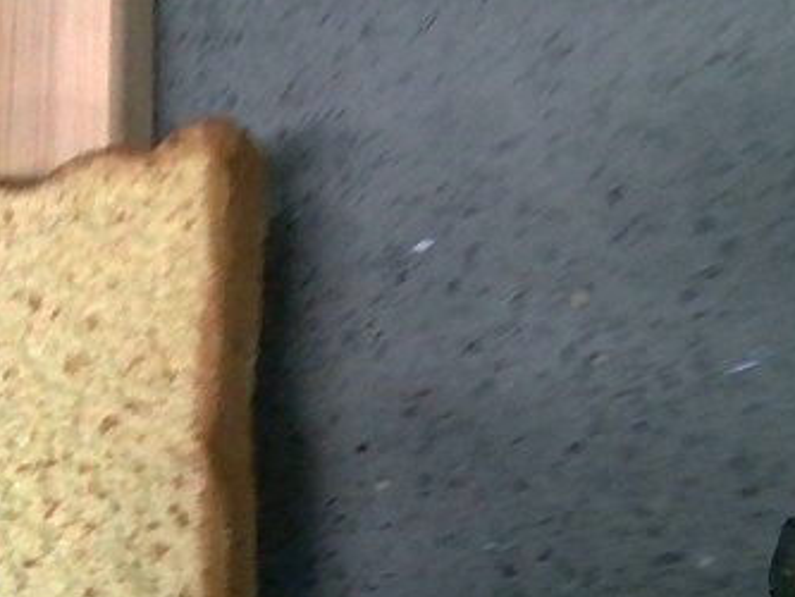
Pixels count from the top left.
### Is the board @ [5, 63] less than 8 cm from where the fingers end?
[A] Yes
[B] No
[B] No

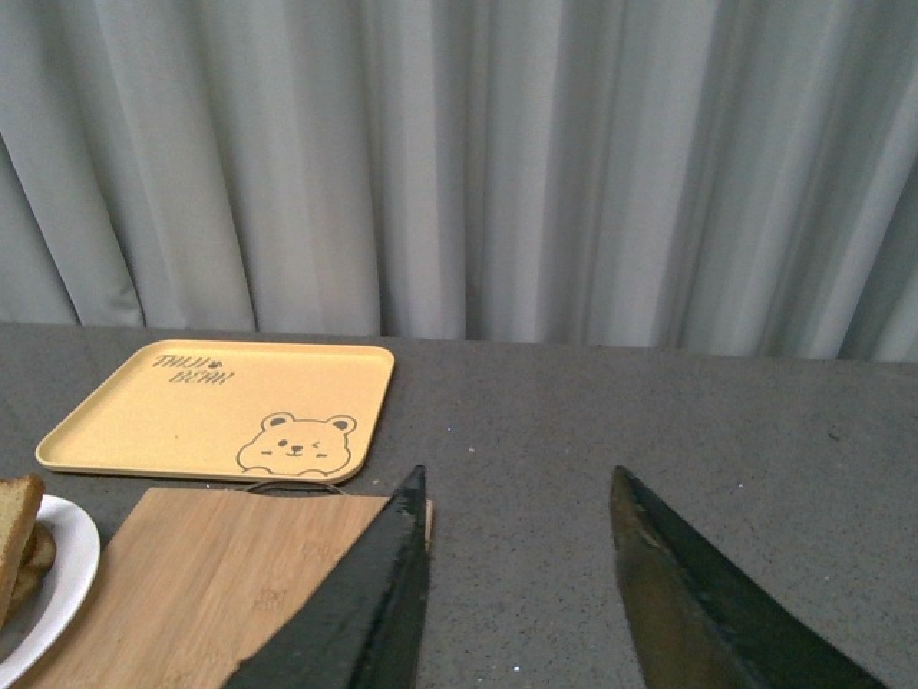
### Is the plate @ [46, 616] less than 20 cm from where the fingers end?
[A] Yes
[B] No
[B] No

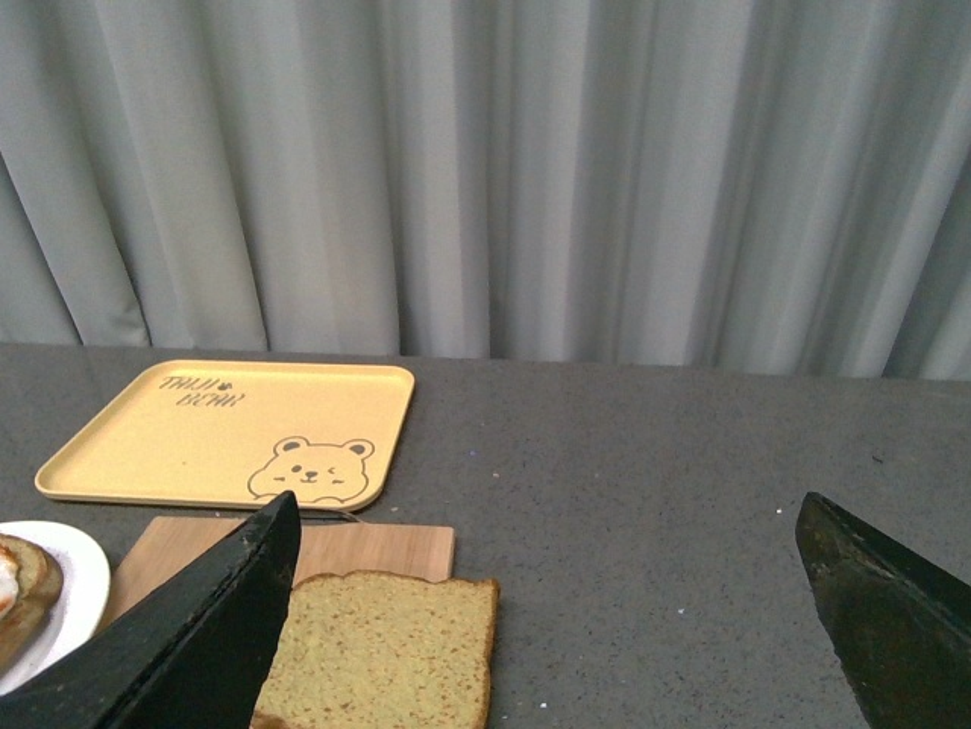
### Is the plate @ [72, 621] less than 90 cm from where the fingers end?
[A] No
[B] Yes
[B] Yes

